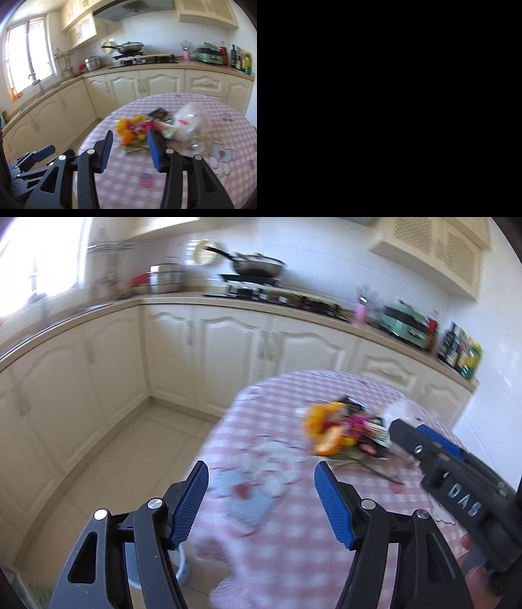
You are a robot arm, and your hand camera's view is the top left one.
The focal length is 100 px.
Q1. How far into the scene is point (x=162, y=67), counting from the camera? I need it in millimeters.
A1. 742

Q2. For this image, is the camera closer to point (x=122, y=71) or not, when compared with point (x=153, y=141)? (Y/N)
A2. N

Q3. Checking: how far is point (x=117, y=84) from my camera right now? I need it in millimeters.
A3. 1041

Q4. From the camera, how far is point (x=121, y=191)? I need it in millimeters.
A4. 133

